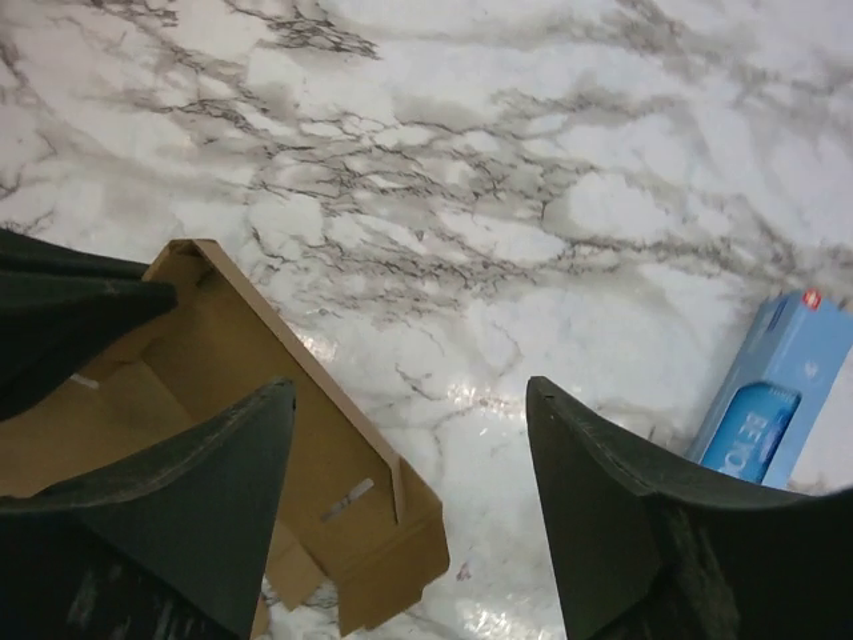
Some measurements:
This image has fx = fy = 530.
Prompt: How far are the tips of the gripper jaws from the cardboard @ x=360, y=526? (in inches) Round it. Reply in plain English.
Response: It's 5 inches.

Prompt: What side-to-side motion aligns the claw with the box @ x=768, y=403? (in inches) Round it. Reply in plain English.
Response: 7 inches to the right to line up with the box @ x=768, y=403.

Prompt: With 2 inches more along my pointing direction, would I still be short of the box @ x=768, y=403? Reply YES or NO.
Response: YES.

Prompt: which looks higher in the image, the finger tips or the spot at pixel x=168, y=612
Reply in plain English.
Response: The finger tips are higher in the image.

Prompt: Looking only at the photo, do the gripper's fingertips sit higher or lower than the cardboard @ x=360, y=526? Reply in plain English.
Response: The gripper's fingertips are higher in the photo.

